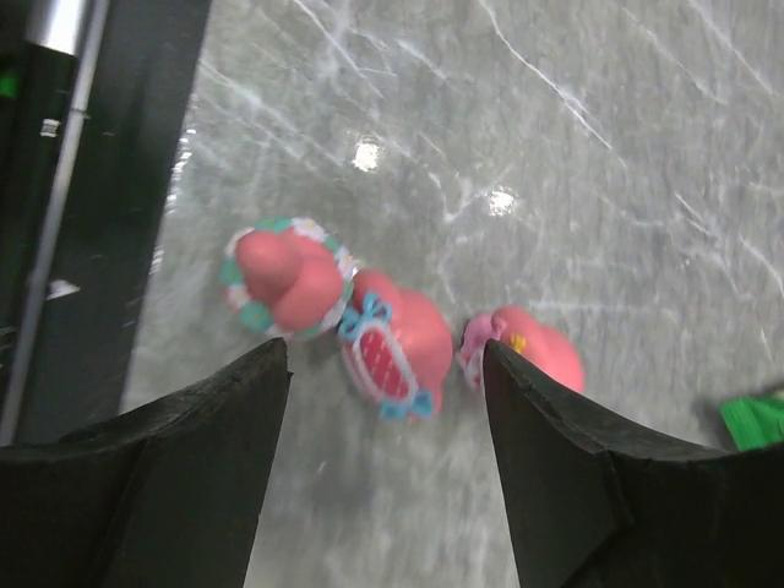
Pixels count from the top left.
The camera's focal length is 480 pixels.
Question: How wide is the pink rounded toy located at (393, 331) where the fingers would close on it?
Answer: That'd be about 4.2 centimetres.

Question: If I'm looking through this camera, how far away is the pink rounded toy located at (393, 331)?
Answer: That's 16.1 centimetres.

